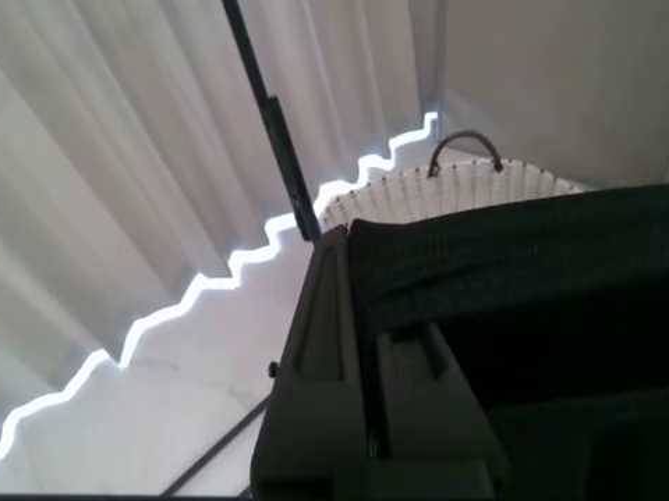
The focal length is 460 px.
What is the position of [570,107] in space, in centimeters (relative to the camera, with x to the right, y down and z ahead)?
(72.2, -43.7, 141.9)

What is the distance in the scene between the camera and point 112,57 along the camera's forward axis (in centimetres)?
106.3

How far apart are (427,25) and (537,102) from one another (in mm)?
504

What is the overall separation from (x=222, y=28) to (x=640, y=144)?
121.2 cm

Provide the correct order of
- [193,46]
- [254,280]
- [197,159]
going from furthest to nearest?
1. [254,280]
2. [197,159]
3. [193,46]

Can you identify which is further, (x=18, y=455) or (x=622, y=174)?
(x=622, y=174)

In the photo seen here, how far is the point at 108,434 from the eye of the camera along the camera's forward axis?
1.184 metres

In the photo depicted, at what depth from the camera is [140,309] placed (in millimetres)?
1398

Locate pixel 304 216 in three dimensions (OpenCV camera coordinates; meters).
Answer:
(-0.058, -0.065, 0.874)

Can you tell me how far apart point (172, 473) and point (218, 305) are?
0.518 meters

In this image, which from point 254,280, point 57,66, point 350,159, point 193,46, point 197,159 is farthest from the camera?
point 350,159

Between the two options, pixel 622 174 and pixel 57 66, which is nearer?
pixel 57 66

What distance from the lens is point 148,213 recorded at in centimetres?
128.9

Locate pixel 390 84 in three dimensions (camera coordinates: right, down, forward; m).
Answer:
(0.212, -0.626, 1.720)

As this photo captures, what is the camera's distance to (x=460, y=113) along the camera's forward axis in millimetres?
1730

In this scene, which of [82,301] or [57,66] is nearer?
[57,66]

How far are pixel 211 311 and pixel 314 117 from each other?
730 mm

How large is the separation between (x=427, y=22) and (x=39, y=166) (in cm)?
137.1

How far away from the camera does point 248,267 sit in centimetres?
154.2

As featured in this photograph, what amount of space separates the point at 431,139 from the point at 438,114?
10.7 centimetres

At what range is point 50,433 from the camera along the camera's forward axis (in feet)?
3.998

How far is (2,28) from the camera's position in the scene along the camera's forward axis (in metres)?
0.912

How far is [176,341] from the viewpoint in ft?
4.493
